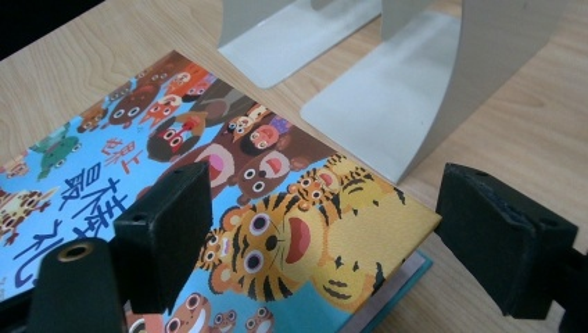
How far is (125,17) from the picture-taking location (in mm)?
375

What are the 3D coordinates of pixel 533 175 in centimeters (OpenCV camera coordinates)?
(11.2, 0.4, 14.0)

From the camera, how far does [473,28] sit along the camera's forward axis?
10.7 cm

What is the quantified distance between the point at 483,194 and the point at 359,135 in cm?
10.6

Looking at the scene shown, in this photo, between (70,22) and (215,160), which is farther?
(70,22)

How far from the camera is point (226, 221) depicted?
0.150 m

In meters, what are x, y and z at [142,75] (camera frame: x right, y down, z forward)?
(-0.131, -0.079, 0.260)

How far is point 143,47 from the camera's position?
1.022 ft

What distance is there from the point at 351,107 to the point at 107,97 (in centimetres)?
20.6

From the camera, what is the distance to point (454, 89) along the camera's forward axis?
5.02 inches

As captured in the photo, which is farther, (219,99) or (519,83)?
(219,99)

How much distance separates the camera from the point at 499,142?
0.153 meters

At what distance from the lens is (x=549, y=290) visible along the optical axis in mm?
62

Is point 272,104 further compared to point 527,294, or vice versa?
point 272,104

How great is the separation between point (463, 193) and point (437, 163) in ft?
0.259

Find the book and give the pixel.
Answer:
(326,236)

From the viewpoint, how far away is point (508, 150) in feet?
0.490

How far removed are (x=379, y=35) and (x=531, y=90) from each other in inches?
4.23
